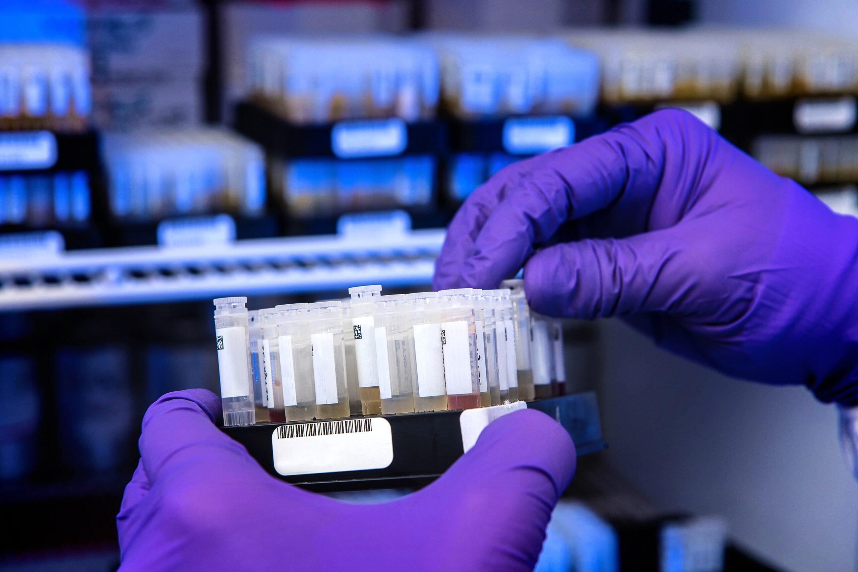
Q1. what is distance of the clear plastic test tube seen at (365,345) to the camera
[cm]
A1. 36.7

Q2. what is distance of the white label on box seen at (332,446) to the camera
[cm]
A2. 34.9

Q3. what is distance of the sample tube rack seen at (395,443) to the camera
[cm]
A3. 35.1

Q4. what is distance of the black and white barcode seen at (324,428) to the camera
[cm]
A4. 35.0

Q5. what is distance of pixel (779,298) to the camera
[cm]
A5. 42.1

Q6. what is distance of pixel (508,216) to the camera
[cm]
A6. 40.9

